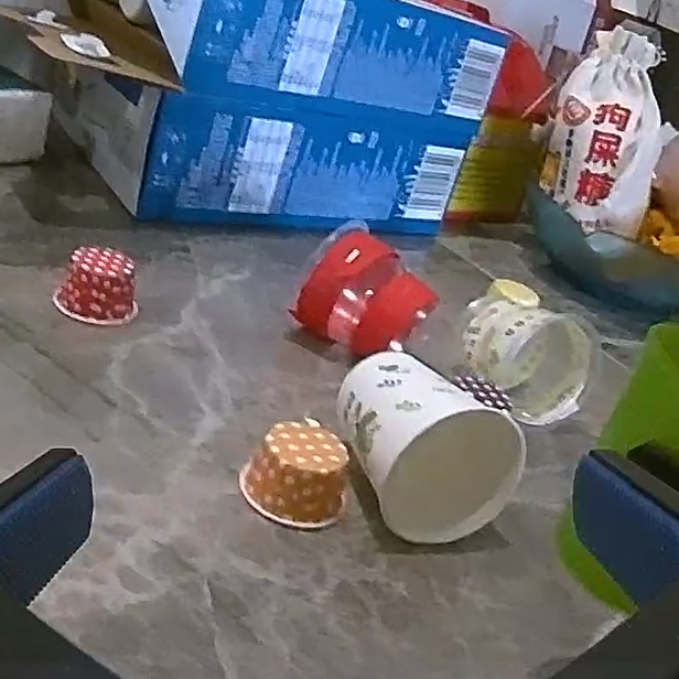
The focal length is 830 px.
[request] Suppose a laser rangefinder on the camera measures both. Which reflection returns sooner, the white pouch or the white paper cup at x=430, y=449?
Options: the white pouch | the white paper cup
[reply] the white paper cup
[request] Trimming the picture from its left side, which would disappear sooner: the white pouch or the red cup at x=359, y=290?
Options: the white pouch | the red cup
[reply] the red cup
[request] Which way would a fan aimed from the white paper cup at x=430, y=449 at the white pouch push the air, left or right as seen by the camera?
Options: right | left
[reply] right
